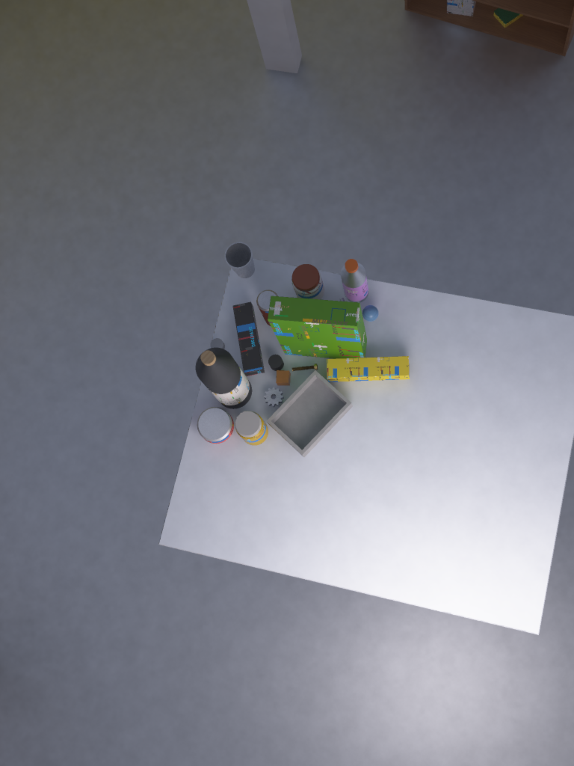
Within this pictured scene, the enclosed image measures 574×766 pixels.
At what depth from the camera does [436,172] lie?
11.488 ft

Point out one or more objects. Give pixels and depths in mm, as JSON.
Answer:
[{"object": "ball", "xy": [370, 313], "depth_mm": 2391}]

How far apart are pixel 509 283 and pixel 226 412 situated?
139.0 centimetres

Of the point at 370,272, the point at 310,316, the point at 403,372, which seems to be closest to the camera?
the point at 310,316

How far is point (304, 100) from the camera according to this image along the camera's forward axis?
3.638m

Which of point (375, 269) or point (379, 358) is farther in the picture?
point (375, 269)

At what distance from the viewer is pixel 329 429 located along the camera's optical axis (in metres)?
2.369

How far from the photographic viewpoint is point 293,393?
2.369m

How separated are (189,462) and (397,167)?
160.0cm

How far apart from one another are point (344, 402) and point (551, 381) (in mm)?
485

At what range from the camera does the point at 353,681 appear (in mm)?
3125

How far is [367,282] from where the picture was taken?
2393 millimetres

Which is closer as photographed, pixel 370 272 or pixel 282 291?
pixel 282 291

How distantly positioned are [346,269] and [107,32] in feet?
6.741

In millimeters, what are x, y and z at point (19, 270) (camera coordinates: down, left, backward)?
(-408, 971, -3624)

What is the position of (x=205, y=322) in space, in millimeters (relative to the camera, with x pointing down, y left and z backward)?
(-209, 285, -3480)

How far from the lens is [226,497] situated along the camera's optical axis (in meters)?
2.369

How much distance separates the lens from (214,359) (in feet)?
6.986
